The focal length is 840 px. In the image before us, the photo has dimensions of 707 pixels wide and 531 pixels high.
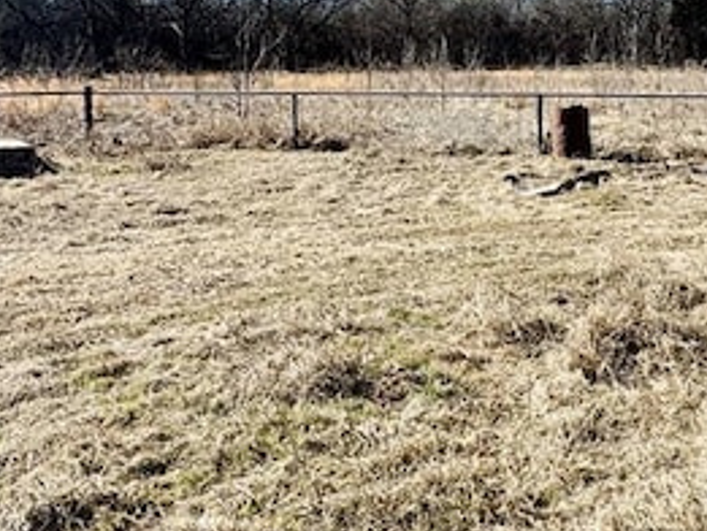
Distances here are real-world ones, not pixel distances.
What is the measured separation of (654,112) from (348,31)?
33.1m

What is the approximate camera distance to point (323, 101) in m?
14.2

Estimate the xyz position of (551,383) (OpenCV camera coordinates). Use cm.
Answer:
(87, 51, 371)

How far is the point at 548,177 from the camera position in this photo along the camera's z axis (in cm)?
937

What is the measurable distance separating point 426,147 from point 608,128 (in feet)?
10.7

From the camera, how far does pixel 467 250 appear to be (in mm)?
6216

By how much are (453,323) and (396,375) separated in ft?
2.43

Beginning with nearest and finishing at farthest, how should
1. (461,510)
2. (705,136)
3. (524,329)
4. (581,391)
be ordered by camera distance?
(461,510) → (581,391) → (524,329) → (705,136)

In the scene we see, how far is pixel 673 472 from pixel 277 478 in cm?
136

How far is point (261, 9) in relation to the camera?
47969mm

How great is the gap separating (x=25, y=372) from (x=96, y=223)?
12.5ft

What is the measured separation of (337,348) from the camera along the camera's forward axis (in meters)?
4.26

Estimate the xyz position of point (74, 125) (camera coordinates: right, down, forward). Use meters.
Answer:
(-4.40, -2.35, 14.42)

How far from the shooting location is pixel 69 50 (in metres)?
46.8

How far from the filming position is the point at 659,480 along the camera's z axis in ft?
9.36

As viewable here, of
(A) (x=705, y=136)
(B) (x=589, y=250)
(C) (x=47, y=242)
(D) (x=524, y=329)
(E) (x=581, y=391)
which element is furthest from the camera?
(A) (x=705, y=136)

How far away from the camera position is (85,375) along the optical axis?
4.25 meters

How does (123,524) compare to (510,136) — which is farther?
(510,136)

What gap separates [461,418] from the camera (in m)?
3.49

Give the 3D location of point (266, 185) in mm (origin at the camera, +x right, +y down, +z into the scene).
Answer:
(-917, -927, 9642)

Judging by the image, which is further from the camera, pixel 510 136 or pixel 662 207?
pixel 510 136

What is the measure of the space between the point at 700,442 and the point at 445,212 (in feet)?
15.9
